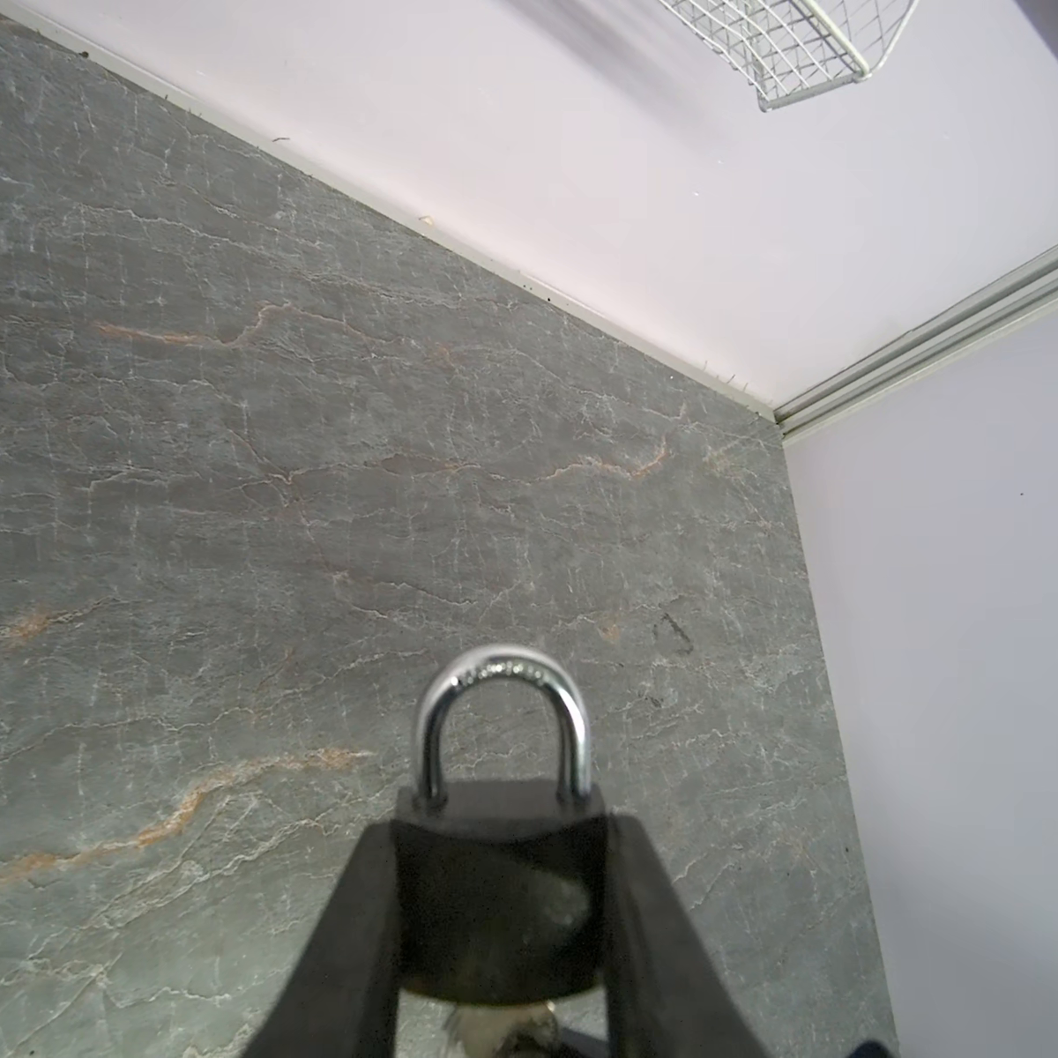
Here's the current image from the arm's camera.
Is the small dark padlock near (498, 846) more than 13 mm wide from edge to edge?
A) No
B) Yes
B
The small dark padlock is the goal: which vertical direction on screen gets the silver shackle there?
A) down
B) up
A
